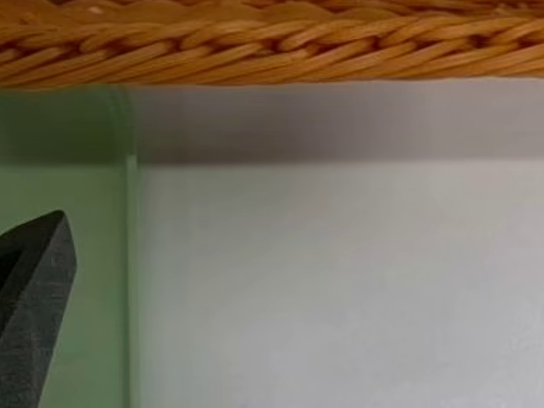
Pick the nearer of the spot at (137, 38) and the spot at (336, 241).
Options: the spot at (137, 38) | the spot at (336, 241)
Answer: the spot at (137, 38)
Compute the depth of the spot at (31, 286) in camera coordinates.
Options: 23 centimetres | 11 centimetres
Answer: 11 centimetres
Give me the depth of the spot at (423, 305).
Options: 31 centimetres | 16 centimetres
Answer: 31 centimetres
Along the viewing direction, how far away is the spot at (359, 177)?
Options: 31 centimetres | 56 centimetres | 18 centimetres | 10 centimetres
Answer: 31 centimetres
